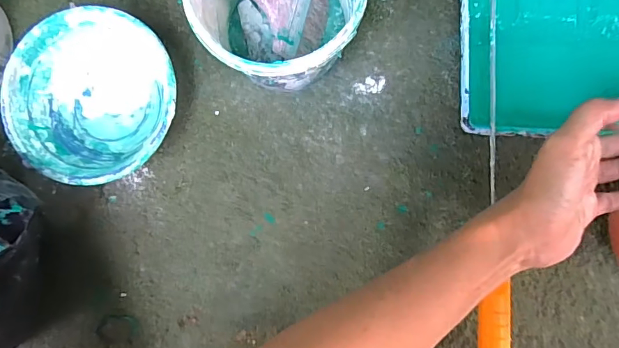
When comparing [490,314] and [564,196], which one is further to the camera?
[490,314]

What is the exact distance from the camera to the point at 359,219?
0.539 meters

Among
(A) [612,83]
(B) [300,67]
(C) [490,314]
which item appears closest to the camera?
(B) [300,67]

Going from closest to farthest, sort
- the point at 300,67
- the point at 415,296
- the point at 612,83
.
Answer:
the point at 415,296
the point at 300,67
the point at 612,83

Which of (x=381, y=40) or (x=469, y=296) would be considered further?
(x=381, y=40)

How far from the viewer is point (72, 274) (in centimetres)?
56.0

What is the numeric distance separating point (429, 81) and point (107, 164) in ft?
1.309

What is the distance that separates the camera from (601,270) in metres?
0.534

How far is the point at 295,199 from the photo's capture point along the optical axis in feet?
1.772

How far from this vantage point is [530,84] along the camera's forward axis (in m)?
0.518

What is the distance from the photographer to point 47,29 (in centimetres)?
48.6

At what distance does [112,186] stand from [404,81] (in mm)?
383

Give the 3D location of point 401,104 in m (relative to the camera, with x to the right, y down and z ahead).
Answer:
(0.109, -0.084, 0.536)

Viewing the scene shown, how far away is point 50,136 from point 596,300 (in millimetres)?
665

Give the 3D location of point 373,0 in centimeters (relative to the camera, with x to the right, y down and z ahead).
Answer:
(7.9, -21.5, 53.7)

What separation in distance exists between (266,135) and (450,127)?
0.219 meters

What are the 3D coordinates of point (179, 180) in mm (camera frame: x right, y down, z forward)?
(-162, 8, 543)

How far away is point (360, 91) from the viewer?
53.7 cm

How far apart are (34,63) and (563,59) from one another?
61.7cm

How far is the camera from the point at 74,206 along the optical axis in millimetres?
545

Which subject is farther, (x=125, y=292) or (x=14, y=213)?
(x=125, y=292)

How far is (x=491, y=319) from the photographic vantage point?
443 millimetres

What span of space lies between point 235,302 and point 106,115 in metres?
0.284
